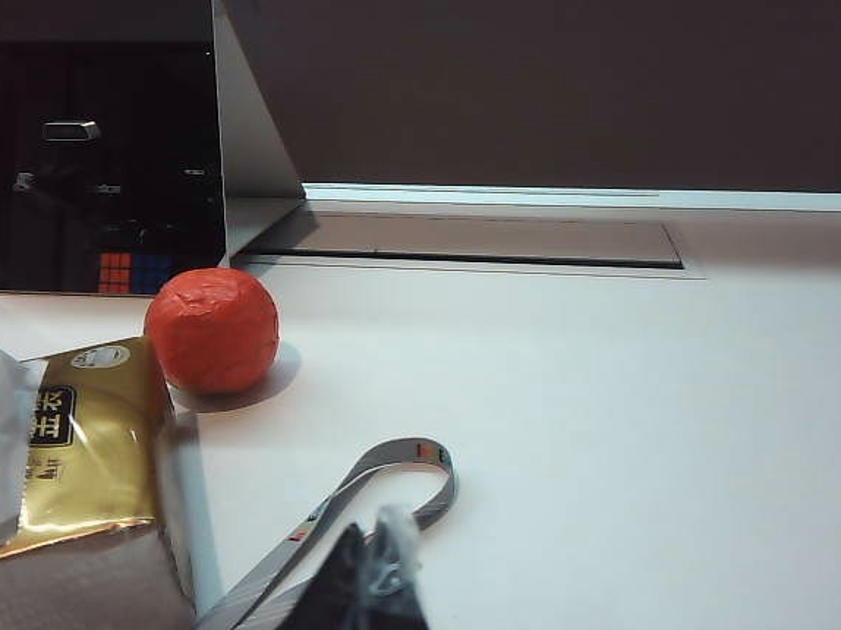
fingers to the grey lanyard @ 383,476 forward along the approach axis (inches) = 6.5
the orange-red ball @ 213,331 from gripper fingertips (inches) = 11.0
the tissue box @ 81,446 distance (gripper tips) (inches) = 8.2
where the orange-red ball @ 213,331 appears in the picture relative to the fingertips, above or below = above
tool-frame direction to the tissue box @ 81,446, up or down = down
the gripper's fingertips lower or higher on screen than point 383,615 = higher
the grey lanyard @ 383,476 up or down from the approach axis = down
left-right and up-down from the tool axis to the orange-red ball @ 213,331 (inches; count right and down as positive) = (-4.4, 5.0)
